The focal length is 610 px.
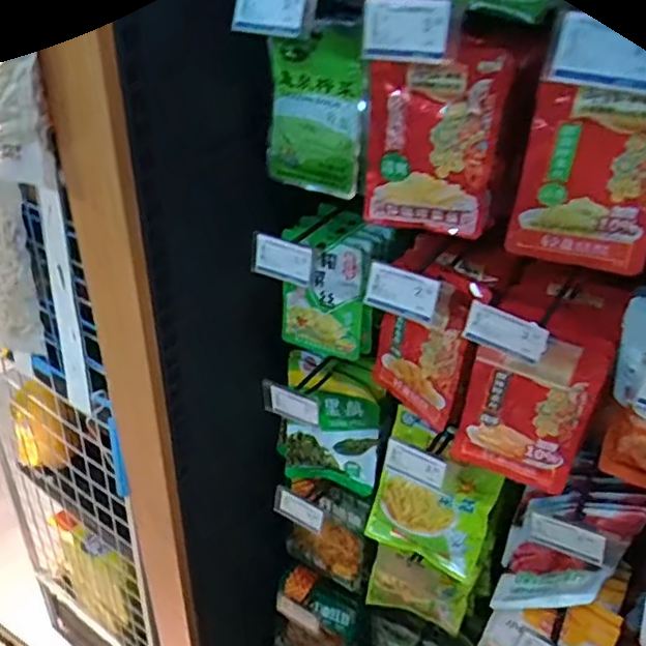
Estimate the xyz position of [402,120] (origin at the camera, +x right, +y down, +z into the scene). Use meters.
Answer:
(0.071, -0.182, 0.544)

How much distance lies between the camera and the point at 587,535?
57.3 cm

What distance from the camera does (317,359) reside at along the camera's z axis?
83.2 centimetres

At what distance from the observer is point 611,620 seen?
2.452 ft

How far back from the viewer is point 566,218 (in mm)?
519

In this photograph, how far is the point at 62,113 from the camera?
0.539 metres

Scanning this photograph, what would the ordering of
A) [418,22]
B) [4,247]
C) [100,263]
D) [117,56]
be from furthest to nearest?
[4,247]
[100,263]
[117,56]
[418,22]

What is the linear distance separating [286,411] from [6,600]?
1574 millimetres

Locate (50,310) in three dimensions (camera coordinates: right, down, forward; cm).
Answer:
(-33.9, -1.6, 75.3)

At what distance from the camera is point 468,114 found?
1.725 ft

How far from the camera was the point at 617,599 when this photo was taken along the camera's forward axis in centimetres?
80.8

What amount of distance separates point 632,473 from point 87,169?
611mm

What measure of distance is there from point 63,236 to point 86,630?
3.669 ft

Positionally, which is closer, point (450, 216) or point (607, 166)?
point (607, 166)

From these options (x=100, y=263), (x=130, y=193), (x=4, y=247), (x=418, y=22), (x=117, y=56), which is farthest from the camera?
(x=4, y=247)

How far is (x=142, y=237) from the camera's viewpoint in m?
0.580

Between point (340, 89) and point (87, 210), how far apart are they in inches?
10.54

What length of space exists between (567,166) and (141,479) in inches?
24.68

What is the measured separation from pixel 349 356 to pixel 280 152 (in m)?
0.267

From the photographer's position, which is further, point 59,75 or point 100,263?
point 100,263

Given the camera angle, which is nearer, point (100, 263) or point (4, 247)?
point (100, 263)

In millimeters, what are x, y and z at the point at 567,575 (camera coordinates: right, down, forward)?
(278, 287, 689)

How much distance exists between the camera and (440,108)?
1.754 ft
